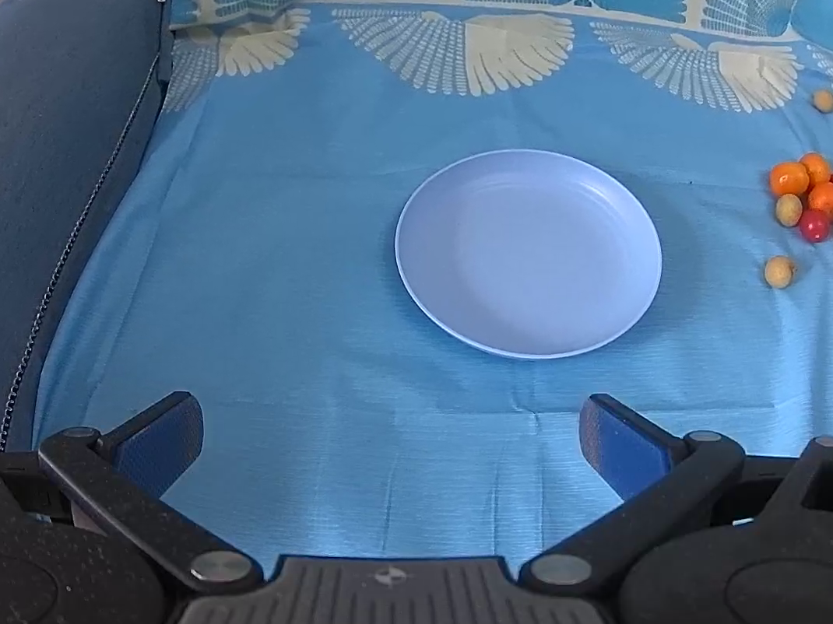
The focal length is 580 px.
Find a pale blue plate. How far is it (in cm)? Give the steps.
Pixel: (525, 253)
Edge pixels: (395, 254), (661, 254)
Apparent size = 661 - 395 = 266 px
Real size ≈ 19.8 cm
Depth = focal length * real size / apparent size = 580 * 19.8 / 266 = 43.2 cm
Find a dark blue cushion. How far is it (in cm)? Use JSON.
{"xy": [23, 140], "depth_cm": 36.9}
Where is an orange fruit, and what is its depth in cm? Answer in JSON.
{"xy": [789, 179], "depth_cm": 43.6}
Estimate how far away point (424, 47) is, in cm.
57.3
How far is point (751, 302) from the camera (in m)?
0.39
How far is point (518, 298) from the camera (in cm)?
40.6
